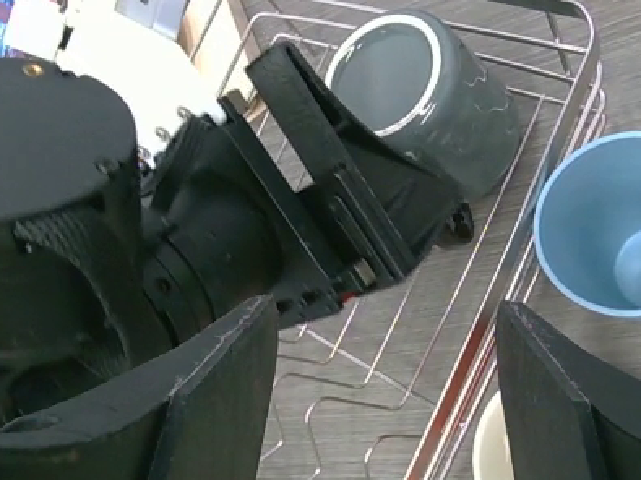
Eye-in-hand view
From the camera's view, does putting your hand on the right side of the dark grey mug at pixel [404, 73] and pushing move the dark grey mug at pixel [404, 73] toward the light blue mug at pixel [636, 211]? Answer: no
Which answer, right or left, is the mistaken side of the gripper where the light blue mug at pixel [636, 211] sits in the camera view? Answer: left
